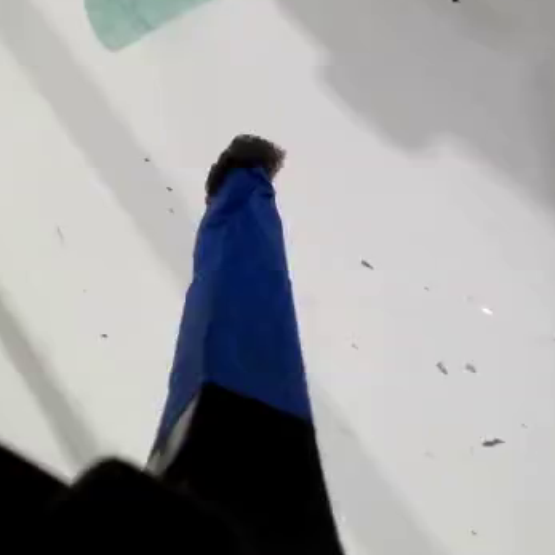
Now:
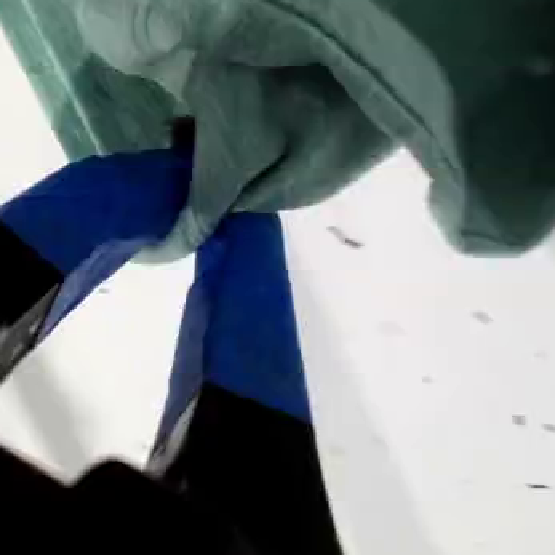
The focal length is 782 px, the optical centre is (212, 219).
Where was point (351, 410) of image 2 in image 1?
[345, 427]
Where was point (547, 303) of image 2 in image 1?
[468, 242]
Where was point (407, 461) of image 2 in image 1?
[416, 483]
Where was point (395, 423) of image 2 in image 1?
[389, 434]
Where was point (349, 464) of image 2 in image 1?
[366, 500]
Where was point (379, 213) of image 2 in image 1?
[294, 183]
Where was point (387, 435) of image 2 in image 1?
[388, 453]
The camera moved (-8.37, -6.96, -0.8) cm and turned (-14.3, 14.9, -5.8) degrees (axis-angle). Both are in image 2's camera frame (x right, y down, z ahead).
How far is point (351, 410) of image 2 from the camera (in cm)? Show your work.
Same point in image 1: (345, 427)
Lens distortion: small
With the camera's turn undone = (345, 427) rotated by (14.3, -14.9, 5.8) degrees = (127, 227)
Disparity in x = 127 − 351 = -224 px
Pixels from centre = 127 − 212 = -85 px
Depth = (focal length × move right − pixels from centre × move ahead) / disparity = (782 × (-8.37) − (-85) × (-0.8)) / (-224) = (-6545.34 − 68) / (-224) = -6613.34 / (-224) = 29.5 cm
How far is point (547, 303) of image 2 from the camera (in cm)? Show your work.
Same point in image 1: (468, 242)
Lens distortion: small
With the camera's turn undone = (468, 242) rotated by (14.3, -14.9, 5.8) degrees = (265, 62)
Disparity in x = 265 − 547 = -282 px
Pixels from centre = 265 − 212 = 53 px
Depth = (focal length × move right − pixels from centre × move ahead) / disparity = (782 × (-8.37) − 53 × (-0.8)) / (-282) = (-6545.34 − (-42.4)) / (-282) = -6502.94 / (-282) = 23.1 cm
